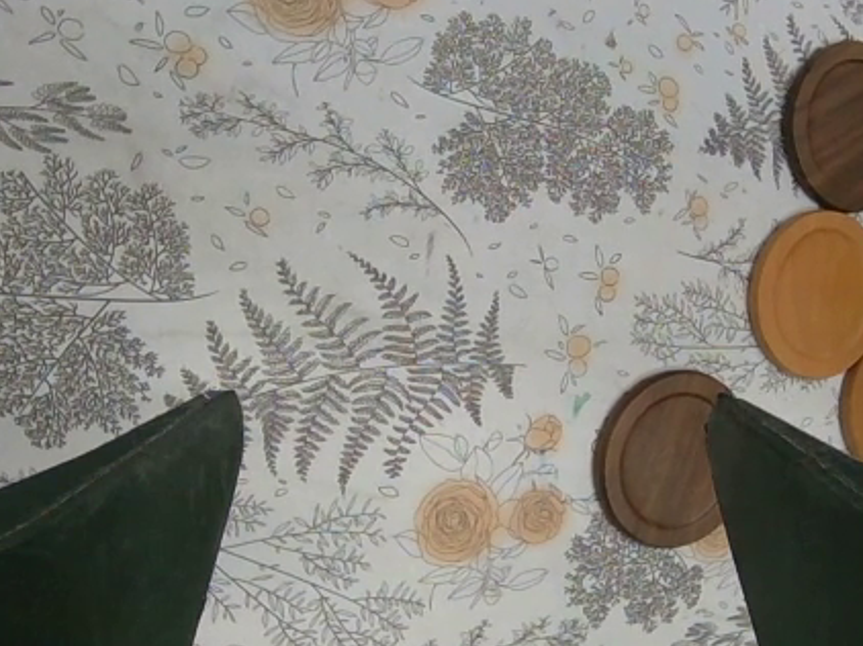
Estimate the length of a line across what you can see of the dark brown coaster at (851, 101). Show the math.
Actual size ≈ 8.9 cm
Opposite edges: (848, 41), (856, 211)
Apparent size = √((856 - 848)² + (211 - 41)²) = 170 px
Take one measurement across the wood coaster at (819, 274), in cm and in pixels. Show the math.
Actual size ≈ 8.7 cm
Opposite edges: (818, 213), (818, 377)
Apparent size = 377 - 213 = 164 px
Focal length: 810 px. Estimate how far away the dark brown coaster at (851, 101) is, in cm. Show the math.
Depth = focal length × actual size / apparent size = 810 × 8.9 / 170 = 42.4 cm
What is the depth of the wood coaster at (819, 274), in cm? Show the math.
Depth = focal length × actual size / apparent size = 810 × 8.7 / 164 = 43.0 cm
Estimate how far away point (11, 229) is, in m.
0.289
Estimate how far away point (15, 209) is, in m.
0.289
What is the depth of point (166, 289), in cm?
31.1
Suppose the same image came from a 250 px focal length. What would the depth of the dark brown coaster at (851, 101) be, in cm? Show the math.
Depth = focal length × actual size / apparent size = 250 × 8.9 / 170 = 13.1 cm
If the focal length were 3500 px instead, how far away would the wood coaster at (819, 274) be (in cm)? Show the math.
Depth = focal length × actual size / apparent size = 3500 × 8.7 / 164 = 185.7 cm
